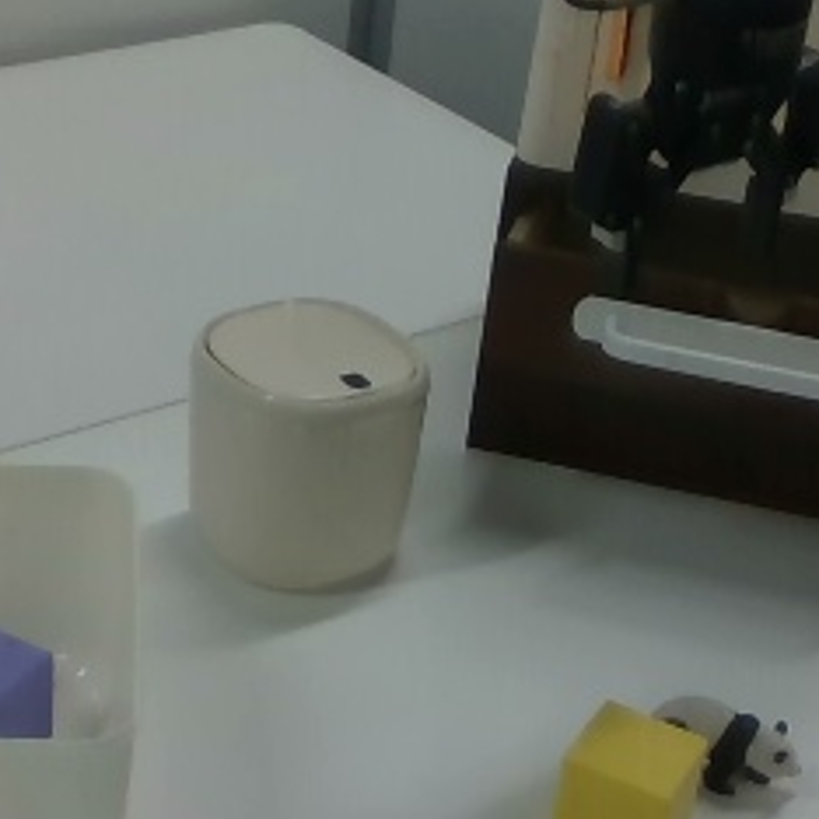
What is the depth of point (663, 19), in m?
1.02
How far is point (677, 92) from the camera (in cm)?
102.8
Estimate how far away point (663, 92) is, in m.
1.03
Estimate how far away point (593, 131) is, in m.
1.03
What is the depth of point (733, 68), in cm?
100.7
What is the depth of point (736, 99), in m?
1.05
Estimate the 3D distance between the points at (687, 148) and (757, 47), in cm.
6.3
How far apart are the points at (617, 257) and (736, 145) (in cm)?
8.1
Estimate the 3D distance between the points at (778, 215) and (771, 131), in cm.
6.0
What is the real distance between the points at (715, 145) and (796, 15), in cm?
7.5
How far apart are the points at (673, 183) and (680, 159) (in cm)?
1.3
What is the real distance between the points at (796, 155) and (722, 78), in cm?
11.0
